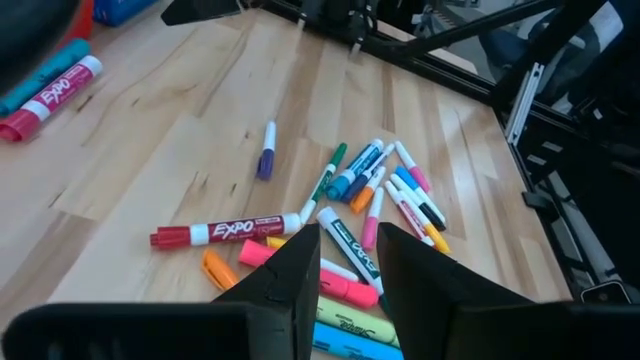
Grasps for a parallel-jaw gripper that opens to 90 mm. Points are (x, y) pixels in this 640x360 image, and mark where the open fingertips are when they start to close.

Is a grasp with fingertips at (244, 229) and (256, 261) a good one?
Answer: No

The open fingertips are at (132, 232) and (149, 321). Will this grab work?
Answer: No

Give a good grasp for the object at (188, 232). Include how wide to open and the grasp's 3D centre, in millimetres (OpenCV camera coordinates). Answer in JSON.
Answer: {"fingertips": [[209, 209], [266, 283]], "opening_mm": 82, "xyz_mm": [-72, 52, 272]}

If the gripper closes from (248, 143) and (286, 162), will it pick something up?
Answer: Yes

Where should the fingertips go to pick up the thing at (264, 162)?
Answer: [[253, 146], [282, 154]]

